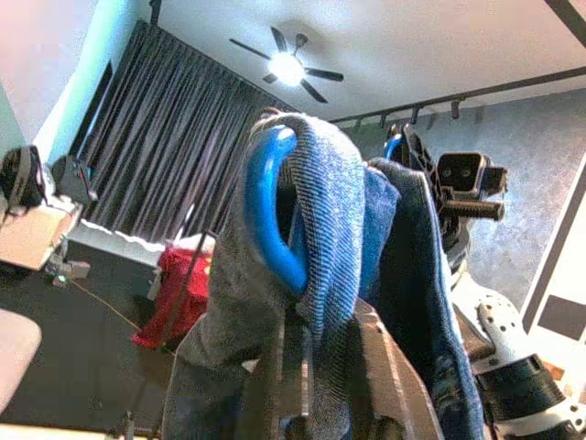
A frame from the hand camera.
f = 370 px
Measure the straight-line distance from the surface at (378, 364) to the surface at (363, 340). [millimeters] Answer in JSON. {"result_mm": 5}
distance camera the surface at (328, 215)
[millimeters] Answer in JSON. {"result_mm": 83}
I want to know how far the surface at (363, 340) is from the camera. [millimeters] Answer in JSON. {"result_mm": 75}
